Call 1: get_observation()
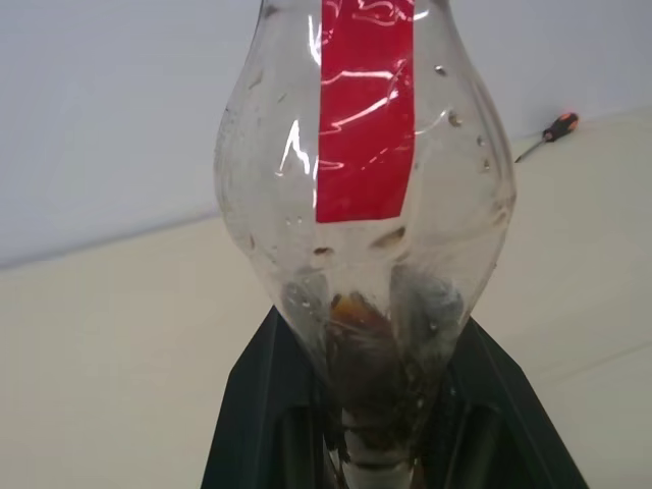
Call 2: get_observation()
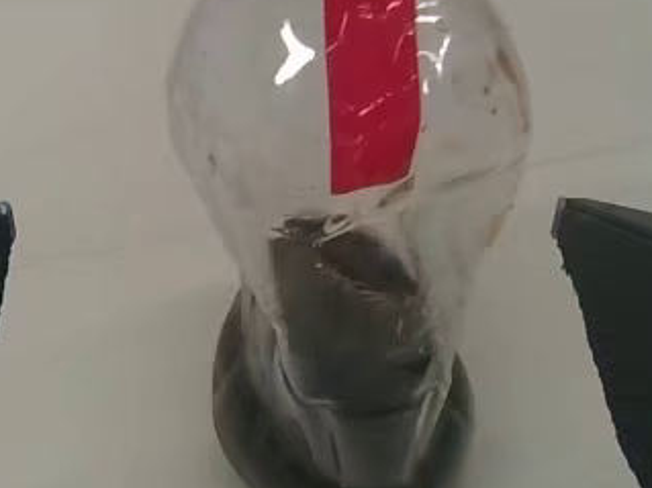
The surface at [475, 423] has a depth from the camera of 20 centimeters.
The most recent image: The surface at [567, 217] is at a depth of 11 centimeters.
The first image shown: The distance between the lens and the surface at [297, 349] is 7 centimeters.
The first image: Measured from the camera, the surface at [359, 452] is 7 centimeters away.
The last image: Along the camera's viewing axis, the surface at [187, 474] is 19 centimeters out.
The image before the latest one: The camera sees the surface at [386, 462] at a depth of 7 centimeters.
